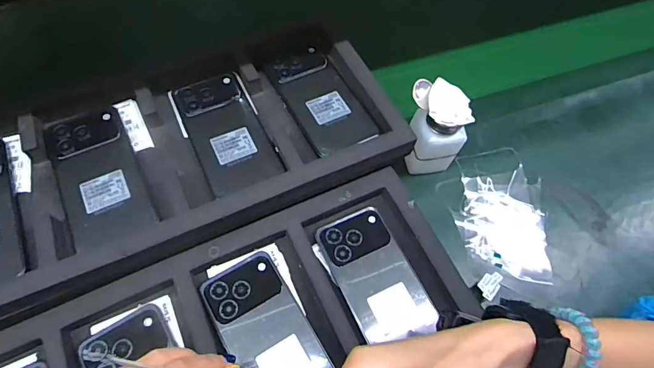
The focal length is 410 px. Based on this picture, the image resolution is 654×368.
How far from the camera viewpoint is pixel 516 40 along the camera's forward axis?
26.17 inches

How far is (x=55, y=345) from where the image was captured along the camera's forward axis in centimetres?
35.0

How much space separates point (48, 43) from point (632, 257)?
0.923m

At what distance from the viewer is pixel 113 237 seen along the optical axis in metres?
0.362

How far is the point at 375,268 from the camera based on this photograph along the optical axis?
408mm

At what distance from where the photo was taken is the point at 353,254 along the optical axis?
414mm

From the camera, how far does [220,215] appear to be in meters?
0.371

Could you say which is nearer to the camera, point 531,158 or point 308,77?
point 308,77

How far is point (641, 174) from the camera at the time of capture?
0.563 metres

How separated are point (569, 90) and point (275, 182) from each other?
1.583 feet

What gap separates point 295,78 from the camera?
1.570 ft

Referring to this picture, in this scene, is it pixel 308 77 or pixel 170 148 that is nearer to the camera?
pixel 170 148

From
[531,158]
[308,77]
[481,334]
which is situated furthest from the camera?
[531,158]

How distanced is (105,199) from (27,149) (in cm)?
10.0

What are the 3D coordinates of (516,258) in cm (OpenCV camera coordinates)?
(22.4, 8.9, 48.3)

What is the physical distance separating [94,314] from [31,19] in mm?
547

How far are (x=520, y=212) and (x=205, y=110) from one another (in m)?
0.390

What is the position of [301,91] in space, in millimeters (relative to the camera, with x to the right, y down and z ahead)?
(-29, -106, 467)

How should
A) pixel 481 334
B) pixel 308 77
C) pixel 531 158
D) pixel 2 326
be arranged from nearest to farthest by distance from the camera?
pixel 481 334 < pixel 2 326 < pixel 308 77 < pixel 531 158

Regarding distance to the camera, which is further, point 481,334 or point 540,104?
point 540,104

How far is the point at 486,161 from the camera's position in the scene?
1.737 ft

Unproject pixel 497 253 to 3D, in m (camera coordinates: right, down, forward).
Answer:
(0.202, 0.082, 0.481)

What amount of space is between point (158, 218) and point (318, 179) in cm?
15.6
